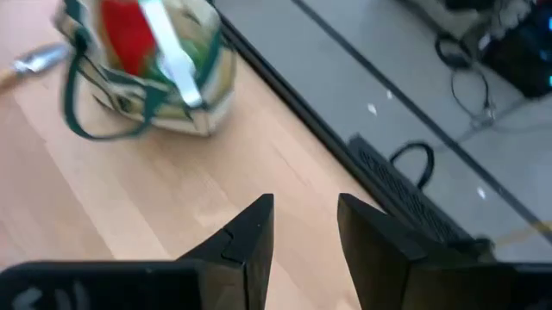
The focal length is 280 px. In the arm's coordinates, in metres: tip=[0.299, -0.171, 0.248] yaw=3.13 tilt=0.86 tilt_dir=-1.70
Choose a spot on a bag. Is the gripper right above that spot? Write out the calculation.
Bag: at (144, 98)
Where the gripper would land: (258, 271)
Gap right in the picture ≈ -0.122 m
Gap up in the picture ≈ 0.137 m
Picture right, in the arm's axes = (cos(yaw), sin(yaw)) = (cos(3.13), sin(3.13)) = (-1.000, 0.012)
Picture up, in the arm's axes = (-sin(yaw), cos(yaw)) = (-0.012, -1.000)
Move = gap right × picture right + gap up × picture up = -0.122 × (-1.000, 0.012) + 0.137 × (-0.012, -1.000) = (0.120, -0.138) m
New position = tip + move = (0.299, -0.171) + (0.120, -0.138) = (0.419, -0.309) m
Distance to move = √(0.120² + (-0.138)²) = 0.183 m
Lined up (within 0.02 m)? 0.183 ≥ 0.02, so no
